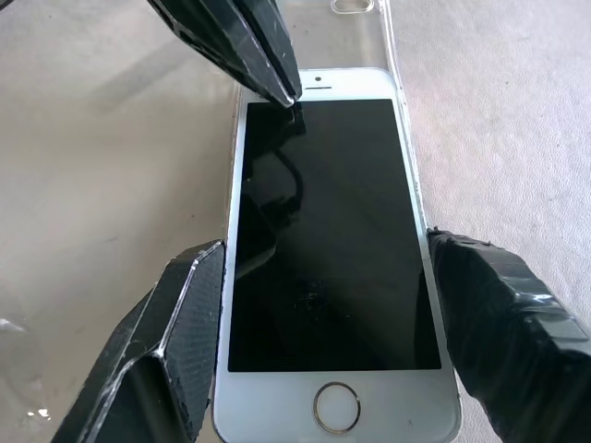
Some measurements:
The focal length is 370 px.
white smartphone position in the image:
(327, 249)
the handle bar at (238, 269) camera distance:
not found
